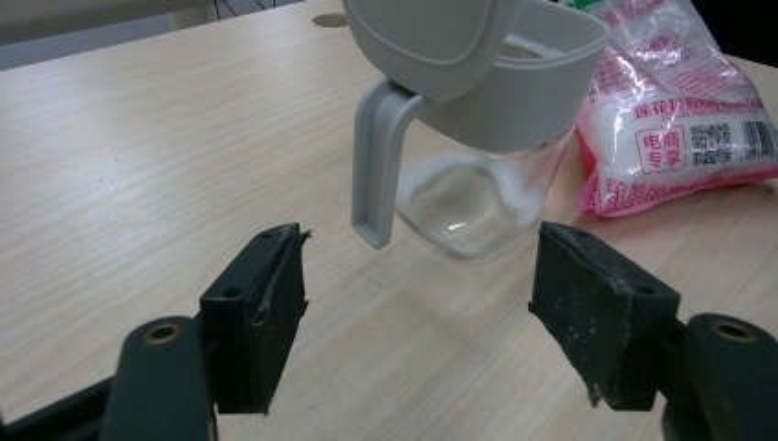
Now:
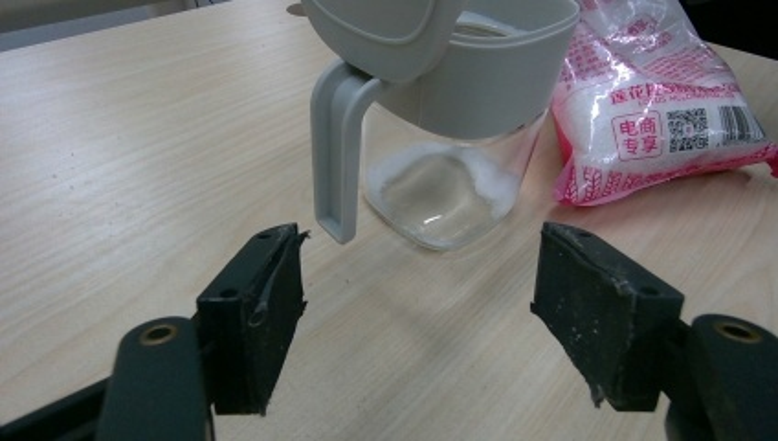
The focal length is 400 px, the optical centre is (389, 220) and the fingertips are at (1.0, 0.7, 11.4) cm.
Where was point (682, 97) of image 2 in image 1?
[706, 113]
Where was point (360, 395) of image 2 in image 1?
[395, 393]
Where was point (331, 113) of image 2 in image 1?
[373, 126]
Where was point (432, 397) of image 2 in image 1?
[463, 396]
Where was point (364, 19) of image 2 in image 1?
[412, 41]
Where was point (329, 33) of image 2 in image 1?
[375, 54]
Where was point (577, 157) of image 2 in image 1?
[600, 169]
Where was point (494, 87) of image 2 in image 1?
[529, 104]
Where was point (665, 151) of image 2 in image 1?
[688, 164]
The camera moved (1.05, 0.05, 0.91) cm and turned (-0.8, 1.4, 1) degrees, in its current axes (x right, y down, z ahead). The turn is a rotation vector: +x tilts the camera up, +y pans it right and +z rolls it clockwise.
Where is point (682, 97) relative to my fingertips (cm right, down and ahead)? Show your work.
Match in image 1: (706, 113)
Lens distortion: small
Without the rotation = (706, 113) rotated by (0.8, -1.4, -1) degrees = (690, 104)
Disparity in x = 690 − 682 = 8 px, too small to triangulate
Depth by eye ≈ 20.8 cm
Right of the camera ≈ 15.5 cm
Down from the camera ≈ -6.5 cm
From the fingertips = (right, down, depth) − fingertips = (15.5, -6.5, 20.8) − (1.0, 0.7, 11.4) = (14.5, -7.2, 9.4) cm
Between the fingers? no
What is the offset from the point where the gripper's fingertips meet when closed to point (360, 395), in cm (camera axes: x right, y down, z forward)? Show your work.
Match in image 1: (395, 393)
Lens distortion: small
Without the rotation = (395, 393) rotated by (0.8, -1.4, -1) degrees = (388, 386)
Disparity in x = 388 − 360 = 28 px
Pixels from centre = 388 − 389 = -1 px
Depth = (focal length × move right − pixels from centre × move ahead) ÷ disparity = (400 × 1.05 − (-1) × 0.91) ÷ 28 = (420 − (-0.91)) ÷ 28 = 420.91 ÷ 28 = 15.0 cm
Right of the camera = (x − centre x) × depth ÷ focal length = (360 − 389) × 15.0 ÷ 400 = -1.1 cm
Down from the camera = (y − centre y) × depth ÷ focal length = (395 − 220) × 15.0 ÷ 400 = 6.6 cm
From the fingertips = (right, down, depth) − fingertips = (-1.1, 6.6, 15.0) − (1.0, 0.7, 11.4) = (-2.1, 5.9, 3.6) cm
Between the fingers? no
